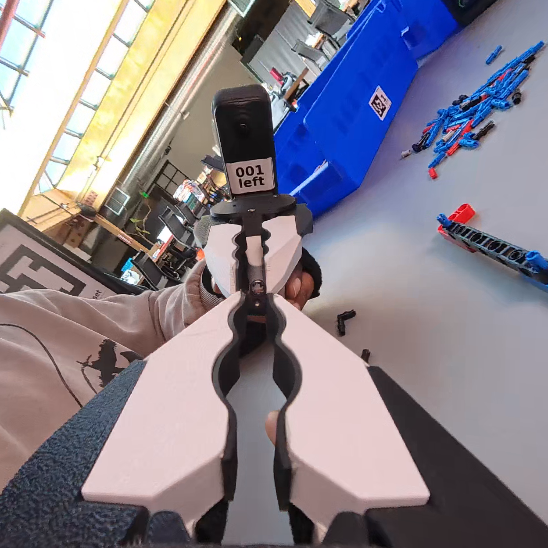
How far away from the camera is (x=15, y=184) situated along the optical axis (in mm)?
5114

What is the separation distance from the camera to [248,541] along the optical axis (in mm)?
197

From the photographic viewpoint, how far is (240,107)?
0.935 ft

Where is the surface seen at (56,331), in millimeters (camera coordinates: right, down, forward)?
(-235, 65, 366)

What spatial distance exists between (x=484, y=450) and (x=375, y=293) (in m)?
0.150

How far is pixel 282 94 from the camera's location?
2.846 metres

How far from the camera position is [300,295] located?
0.264 metres

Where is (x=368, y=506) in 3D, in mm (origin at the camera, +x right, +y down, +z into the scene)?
(17, 41, 57)

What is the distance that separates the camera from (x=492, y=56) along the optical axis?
15.11 inches

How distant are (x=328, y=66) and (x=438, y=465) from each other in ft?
2.311

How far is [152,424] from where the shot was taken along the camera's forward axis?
0.235 ft

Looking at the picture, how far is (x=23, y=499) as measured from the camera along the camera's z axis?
0.055 m

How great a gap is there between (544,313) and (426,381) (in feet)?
0.193

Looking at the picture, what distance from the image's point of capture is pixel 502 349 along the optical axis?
0.160 metres

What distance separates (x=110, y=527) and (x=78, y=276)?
2.847 feet

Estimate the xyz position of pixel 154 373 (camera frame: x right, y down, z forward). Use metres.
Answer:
(-0.031, 0.026, 0.087)

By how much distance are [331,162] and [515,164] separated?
21.1cm
